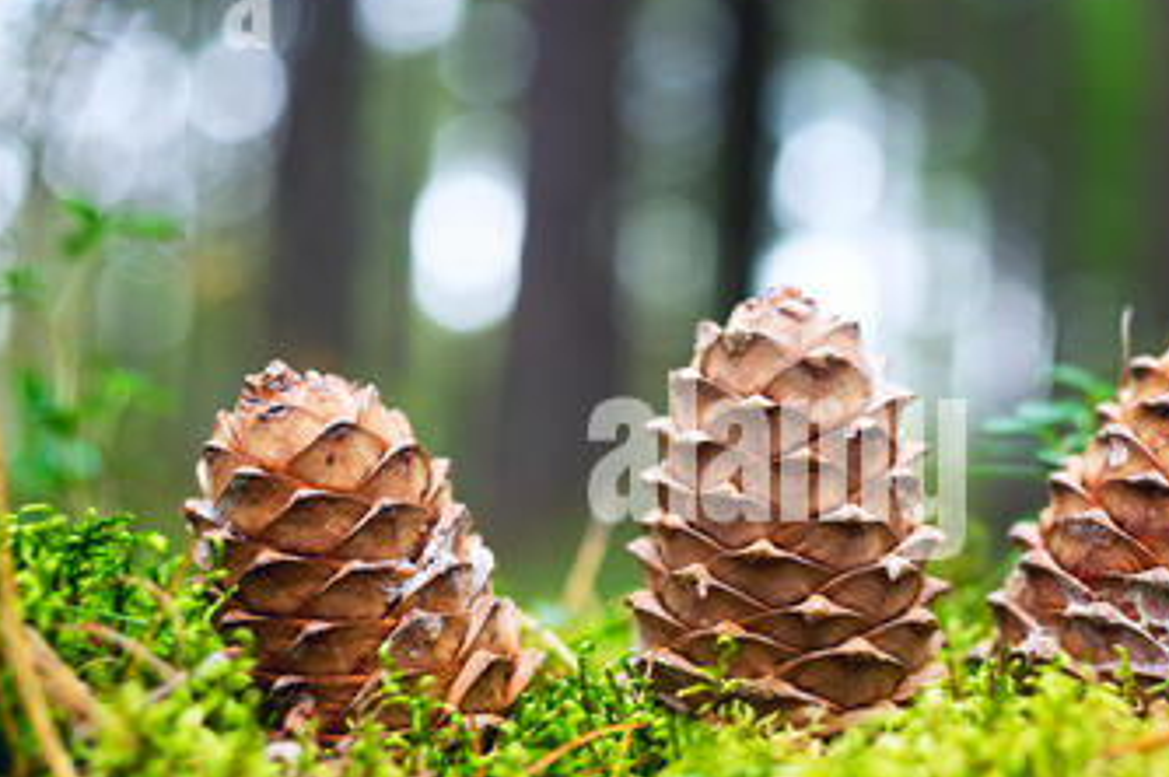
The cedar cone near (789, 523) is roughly 2.2in across.
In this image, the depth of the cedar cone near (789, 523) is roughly 10.0in.
